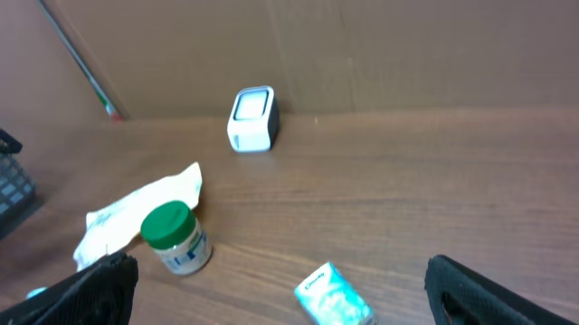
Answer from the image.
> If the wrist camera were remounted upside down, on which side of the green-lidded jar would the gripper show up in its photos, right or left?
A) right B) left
B
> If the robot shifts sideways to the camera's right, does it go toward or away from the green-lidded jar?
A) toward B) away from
B
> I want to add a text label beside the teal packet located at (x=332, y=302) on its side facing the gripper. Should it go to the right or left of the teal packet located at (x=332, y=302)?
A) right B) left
B
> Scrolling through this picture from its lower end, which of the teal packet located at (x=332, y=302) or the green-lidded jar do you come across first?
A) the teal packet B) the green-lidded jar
A
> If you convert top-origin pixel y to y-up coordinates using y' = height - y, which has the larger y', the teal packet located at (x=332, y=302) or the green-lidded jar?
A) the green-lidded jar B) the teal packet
A
